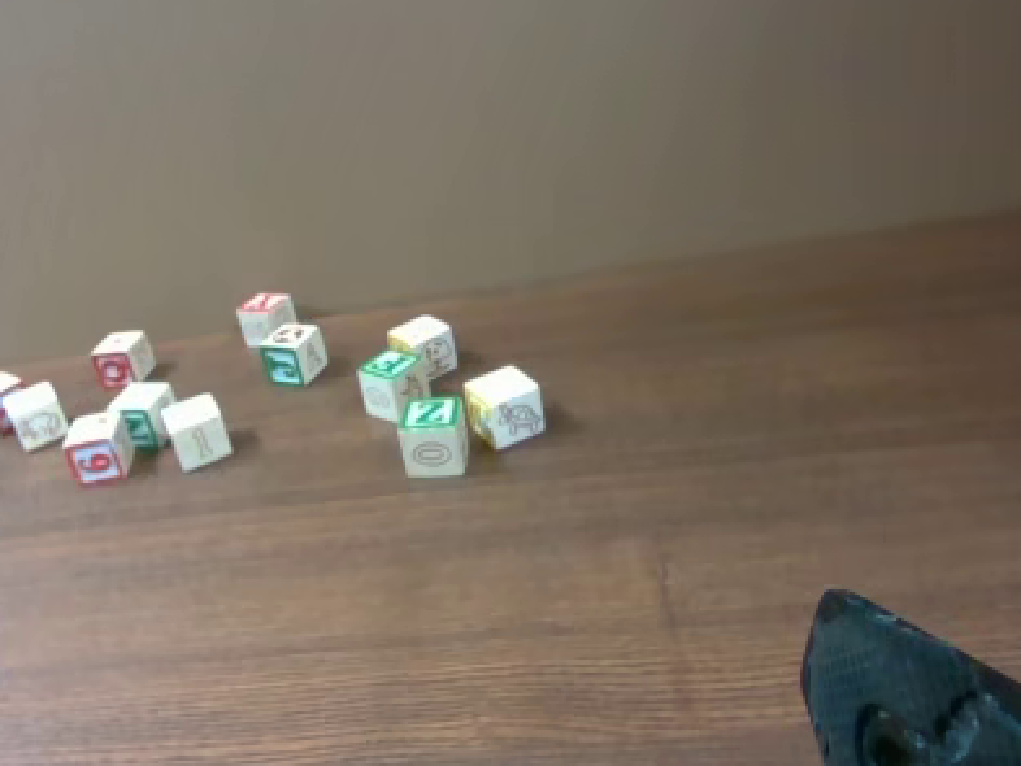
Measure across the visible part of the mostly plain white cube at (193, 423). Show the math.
Physical size ≈ 3.9 cm
Edges: (186, 400), (208, 464)
Apparent size = √((208 - 186)² + (464 - 400)²) = 68 px
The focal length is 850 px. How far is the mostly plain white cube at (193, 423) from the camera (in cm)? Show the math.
Depth = focal length · physical size / apparent size = 850 · 3.9 / 68 = 48.8 cm
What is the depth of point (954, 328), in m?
0.463
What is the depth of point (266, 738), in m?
0.310
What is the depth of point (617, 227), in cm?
60.7
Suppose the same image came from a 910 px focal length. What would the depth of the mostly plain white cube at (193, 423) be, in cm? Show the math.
Depth = focal length · physical size / apparent size = 910 · 3.9 / 68 = 52.2 cm
